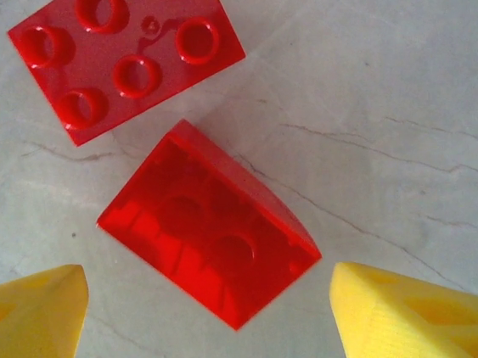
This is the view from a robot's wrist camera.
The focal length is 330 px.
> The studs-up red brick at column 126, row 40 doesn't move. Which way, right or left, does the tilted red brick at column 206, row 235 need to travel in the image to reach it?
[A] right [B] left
B
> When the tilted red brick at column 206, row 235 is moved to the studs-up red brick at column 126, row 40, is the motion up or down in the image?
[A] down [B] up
B
